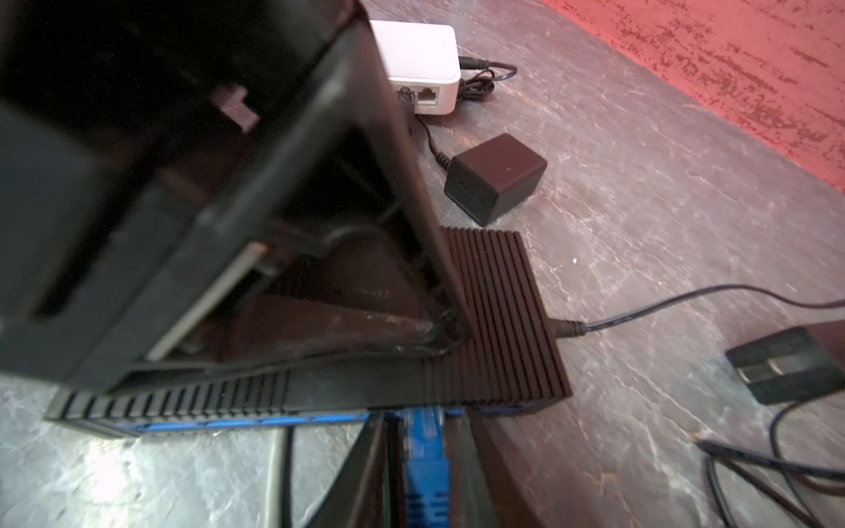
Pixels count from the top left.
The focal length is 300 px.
Switching sharp focus from the blue plug near <427, 456> to the white router near <420, 60>, should the focus distance move nearer or farther?
Answer:
farther
In pixel coordinates where y counts downward from the top row, which of the white router near <420, 60> or the black cube adapter near <496, 178> has the smaller y value?
Answer:
the white router
In a Cartesian frame with y pointing up over the image, would subtracting the y of the black cube adapter near <496, 178> from the y of the white router near <420, 60> give a positive or negative number?
Answer:
positive
